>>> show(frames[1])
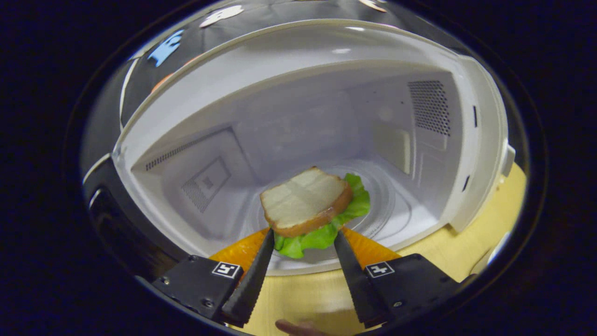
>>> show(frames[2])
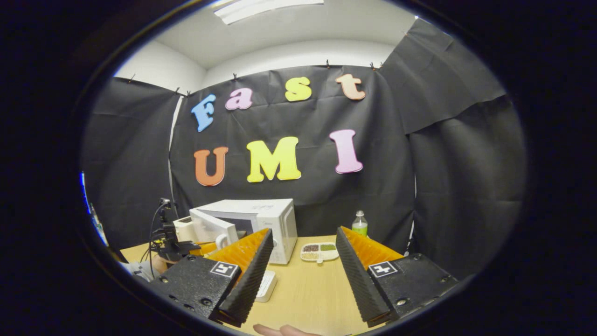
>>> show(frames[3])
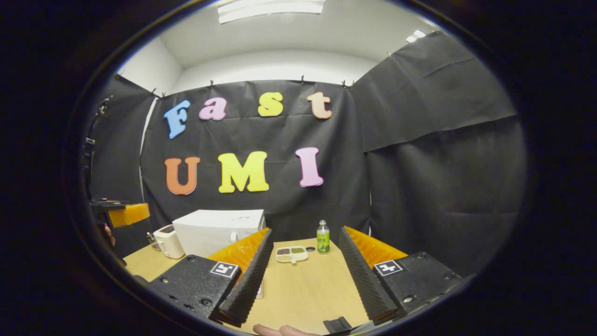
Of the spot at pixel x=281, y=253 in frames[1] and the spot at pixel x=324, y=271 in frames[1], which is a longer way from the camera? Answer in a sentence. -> From the camera's viewpoint, the farther of the spot at pixel x=281, y=253 in frames[1] and the spot at pixel x=324, y=271 in frames[1] is the spot at pixel x=324, y=271 in frames[1].
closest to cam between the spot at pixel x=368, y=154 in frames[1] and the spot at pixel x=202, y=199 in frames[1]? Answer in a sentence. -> Comparing the spot at pixel x=368, y=154 in frames[1] with the spot at pixel x=202, y=199 in frames[1], the nearer to the camera is the spot at pixel x=202, y=199 in frames[1].
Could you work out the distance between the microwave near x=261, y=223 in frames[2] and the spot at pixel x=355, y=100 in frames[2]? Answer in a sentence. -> A string stretched from the microwave near x=261, y=223 in frames[2] to the spot at pixel x=355, y=100 in frames[2] would measure 0.96m.
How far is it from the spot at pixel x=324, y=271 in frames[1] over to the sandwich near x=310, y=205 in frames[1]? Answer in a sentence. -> The vector from the spot at pixel x=324, y=271 in frames[1] to the sandwich near x=310, y=205 in frames[1] has a length of 0.11m.
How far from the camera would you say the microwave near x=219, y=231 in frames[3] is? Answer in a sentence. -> Relative to the camera, the microwave near x=219, y=231 in frames[3] sits at a depth of 0.50m.
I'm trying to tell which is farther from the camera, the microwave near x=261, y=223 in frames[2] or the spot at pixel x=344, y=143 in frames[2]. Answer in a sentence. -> Out of the microwave near x=261, y=223 in frames[2] and the spot at pixel x=344, y=143 in frames[2], the one further from the camera is the spot at pixel x=344, y=143 in frames[2].
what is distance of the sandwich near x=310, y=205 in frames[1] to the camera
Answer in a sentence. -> Along the camera's viewing axis, the sandwich near x=310, y=205 in frames[1] is 0.15m out.
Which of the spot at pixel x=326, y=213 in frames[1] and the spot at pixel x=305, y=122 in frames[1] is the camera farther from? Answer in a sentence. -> Of the spot at pixel x=326, y=213 in frames[1] and the spot at pixel x=305, y=122 in frames[1], the camera is farther from the spot at pixel x=305, y=122 in frames[1].
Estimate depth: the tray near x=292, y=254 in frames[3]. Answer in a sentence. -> Relative to the camera, the tray near x=292, y=254 in frames[3] sits at a depth of 0.64m.
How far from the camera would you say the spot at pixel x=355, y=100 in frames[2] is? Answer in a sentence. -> In camera coordinates, the spot at pixel x=355, y=100 in frames[2] has a depth of 0.84m.
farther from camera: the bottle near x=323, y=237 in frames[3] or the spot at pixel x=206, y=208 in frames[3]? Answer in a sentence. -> When the bottle near x=323, y=237 in frames[3] and the spot at pixel x=206, y=208 in frames[3] are compared by camera distance, the farther is the spot at pixel x=206, y=208 in frames[3].
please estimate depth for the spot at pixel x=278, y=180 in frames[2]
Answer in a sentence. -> The distance from the camera to the spot at pixel x=278, y=180 in frames[2] is 0.86m.
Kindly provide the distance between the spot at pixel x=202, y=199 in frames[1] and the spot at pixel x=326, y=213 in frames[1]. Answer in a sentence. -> Taking depth into account, the spot at pixel x=202, y=199 in frames[1] and the spot at pixel x=326, y=213 in frames[1] are 0.17m apart.
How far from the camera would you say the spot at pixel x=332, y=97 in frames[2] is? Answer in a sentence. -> As far as I can tell, the spot at pixel x=332, y=97 in frames[2] is 0.86m from the camera.
